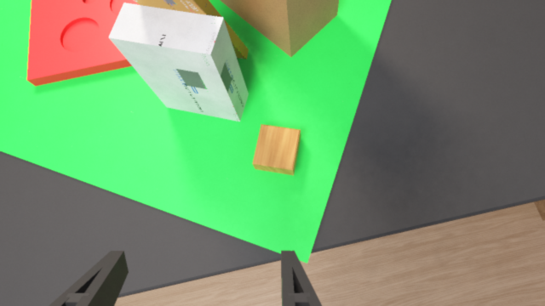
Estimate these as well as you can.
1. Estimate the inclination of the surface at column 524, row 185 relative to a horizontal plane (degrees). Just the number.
0
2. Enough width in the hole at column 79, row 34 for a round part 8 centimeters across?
no
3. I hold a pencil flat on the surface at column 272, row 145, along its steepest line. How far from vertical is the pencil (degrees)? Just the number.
90
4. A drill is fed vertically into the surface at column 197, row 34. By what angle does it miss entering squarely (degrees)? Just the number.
0
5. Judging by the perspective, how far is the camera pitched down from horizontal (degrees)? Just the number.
70
